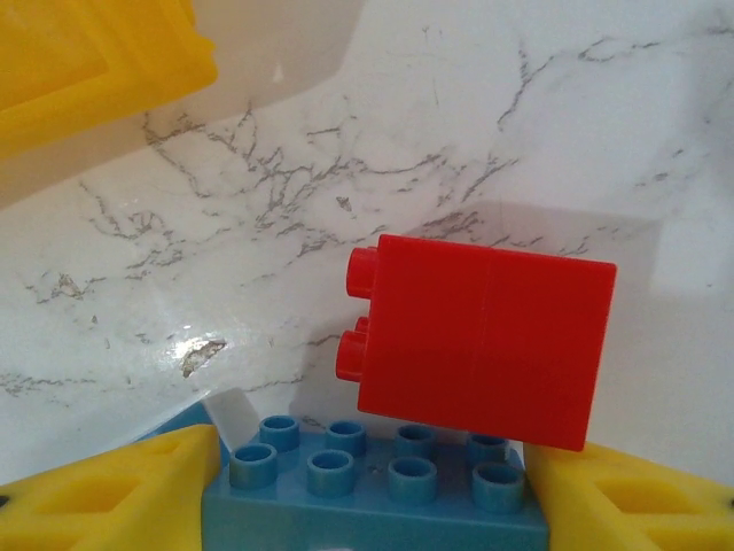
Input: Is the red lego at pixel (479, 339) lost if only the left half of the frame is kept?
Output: Yes.
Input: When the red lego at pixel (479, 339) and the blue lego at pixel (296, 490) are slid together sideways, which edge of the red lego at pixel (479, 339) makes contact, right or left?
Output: Left.
